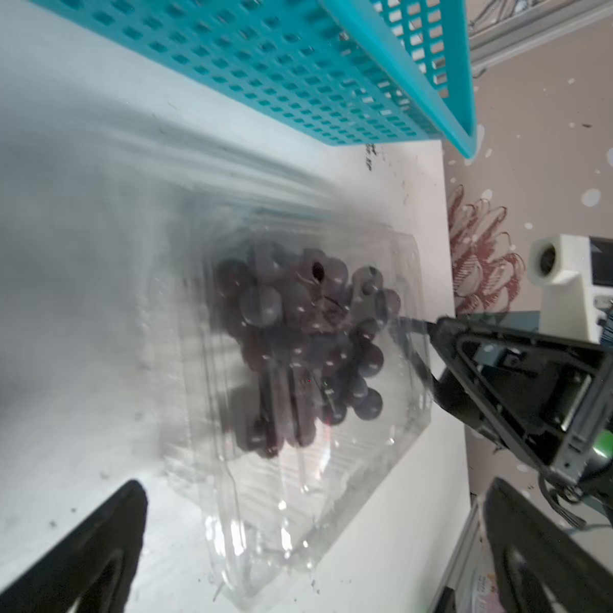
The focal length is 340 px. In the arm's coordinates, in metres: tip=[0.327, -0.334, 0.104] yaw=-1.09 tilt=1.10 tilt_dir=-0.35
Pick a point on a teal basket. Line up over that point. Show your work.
Teal basket: pixel (353, 69)
Where the gripper would land: (140, 451)
Gap right in the picture ≈ 0.032 m
Gap up in the picture ≈ 0.150 m
Picture right, in the arm's axes = (cos(yaw), sin(yaw)) = (cos(-1.09), sin(-1.09)) = (0.462, -0.887)
Picture up, in the arm's axes = (-sin(yaw), cos(yaw)) = (0.887, 0.462)
Move = gap right · picture right + gap up · picture up = 0.032 · (0.462, -0.887) + 0.150 · (0.887, 0.462) = (0.148, 0.041) m
Goal = tip + move = (0.327, -0.334) + (0.148, 0.041) = (0.475, -0.293) m
Length of the move = √(0.148² + 0.041²) = 0.154 m
Lined up before moving (within 0.02 m)? 0.154 ≥ 0.02, so no
